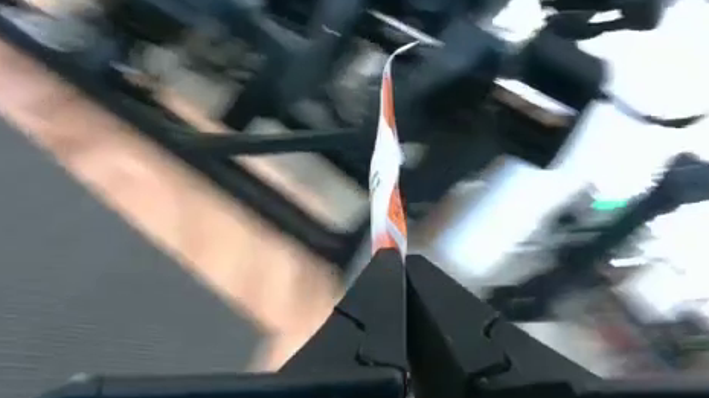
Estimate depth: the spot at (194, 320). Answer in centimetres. 38.0
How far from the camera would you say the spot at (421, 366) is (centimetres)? 8.5
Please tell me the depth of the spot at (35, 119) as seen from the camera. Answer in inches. 17.0
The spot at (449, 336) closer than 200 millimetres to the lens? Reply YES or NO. YES
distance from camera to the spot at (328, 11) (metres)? 0.235
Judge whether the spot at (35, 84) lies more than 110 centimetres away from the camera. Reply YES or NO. NO
